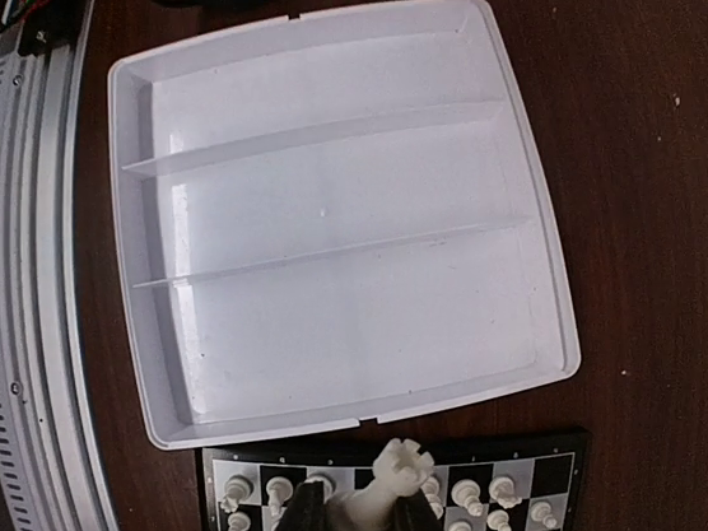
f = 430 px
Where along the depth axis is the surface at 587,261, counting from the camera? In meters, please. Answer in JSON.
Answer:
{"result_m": 0.290}
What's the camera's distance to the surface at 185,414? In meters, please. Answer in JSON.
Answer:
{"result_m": 0.272}
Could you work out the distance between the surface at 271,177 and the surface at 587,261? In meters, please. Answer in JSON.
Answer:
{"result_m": 0.236}
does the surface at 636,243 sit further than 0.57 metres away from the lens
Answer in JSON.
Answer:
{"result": false}
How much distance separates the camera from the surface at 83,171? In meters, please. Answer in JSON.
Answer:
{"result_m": 0.290}
